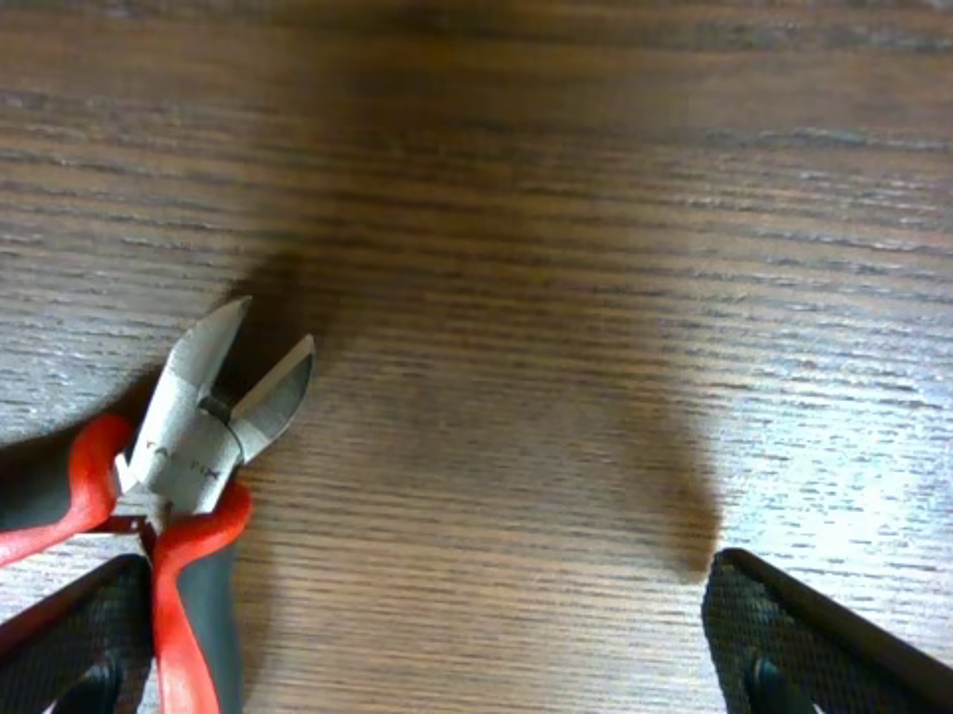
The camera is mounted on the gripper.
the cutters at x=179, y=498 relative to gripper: left 3.5 cm, up 1.6 cm and forward 0.0 cm
